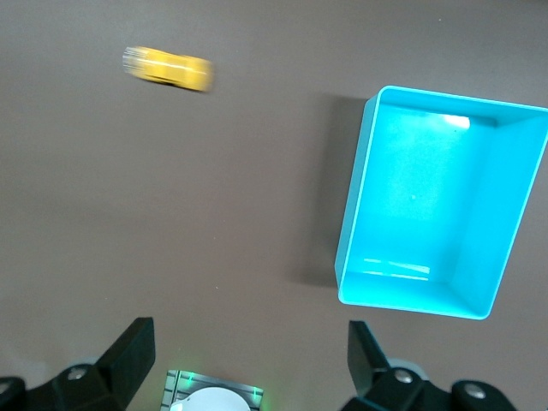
Seen through the back of a slide of this image, which side holds the yellow beetle car, left or right?
A. left
B. right
B. right
If you cut the picture in two and binned the half without the yellow beetle car, which half, left or right, did you bin?
A. left
B. right
B. right
